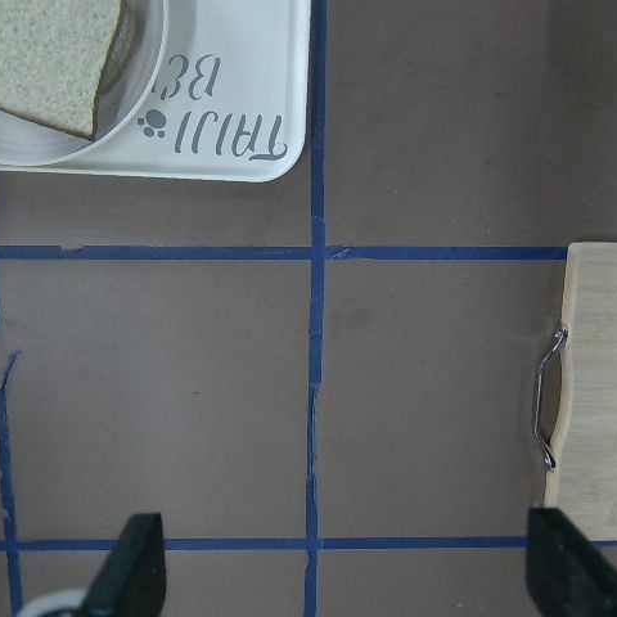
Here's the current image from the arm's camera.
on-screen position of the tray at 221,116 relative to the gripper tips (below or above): above
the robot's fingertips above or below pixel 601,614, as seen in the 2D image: above
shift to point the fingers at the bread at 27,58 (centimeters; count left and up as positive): 18.1, 19.0
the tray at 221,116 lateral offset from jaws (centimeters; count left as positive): 6.6
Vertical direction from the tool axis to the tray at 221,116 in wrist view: up
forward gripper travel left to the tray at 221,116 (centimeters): 28.5
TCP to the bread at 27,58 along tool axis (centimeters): 23.5
